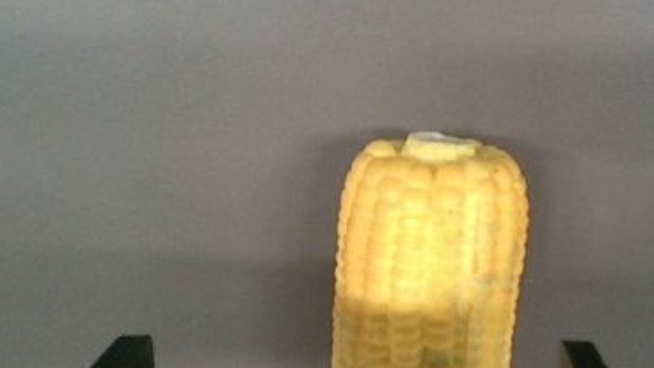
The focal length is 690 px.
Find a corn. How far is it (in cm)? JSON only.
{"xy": [432, 201], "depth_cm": 17.1}
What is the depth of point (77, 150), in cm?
21.6
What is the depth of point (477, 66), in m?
0.206
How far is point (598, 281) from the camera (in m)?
0.217
